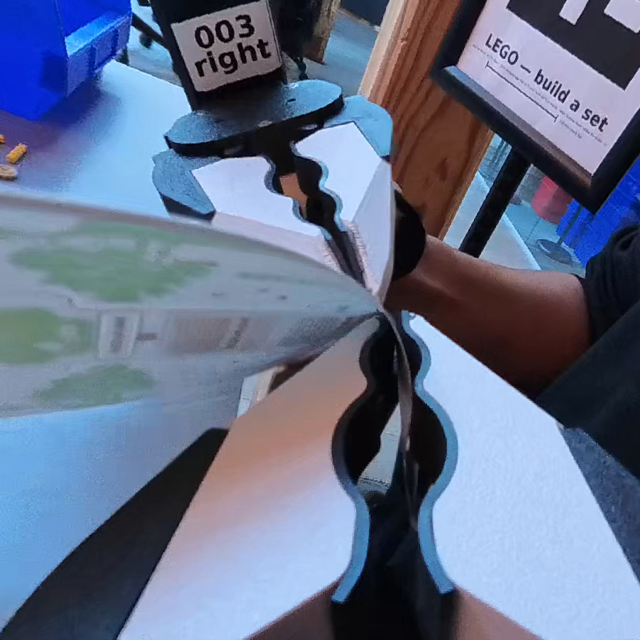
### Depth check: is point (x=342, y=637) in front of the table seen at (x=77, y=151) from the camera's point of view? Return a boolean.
true

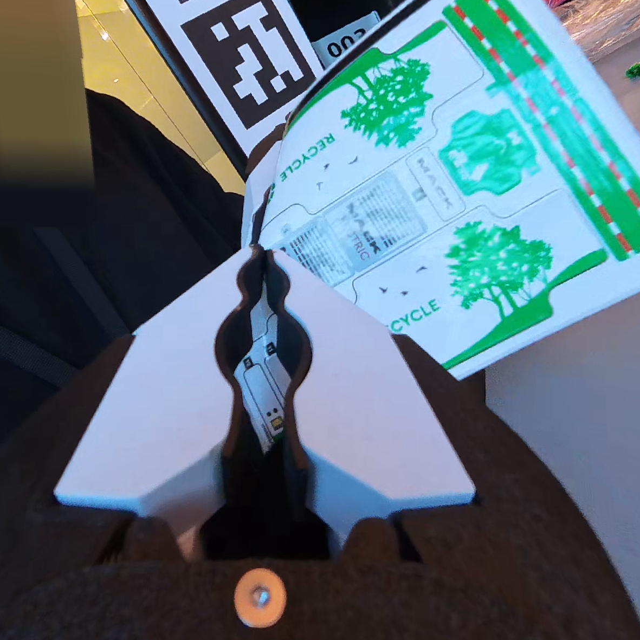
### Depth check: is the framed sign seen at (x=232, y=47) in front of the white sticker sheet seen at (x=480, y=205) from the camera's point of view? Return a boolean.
false

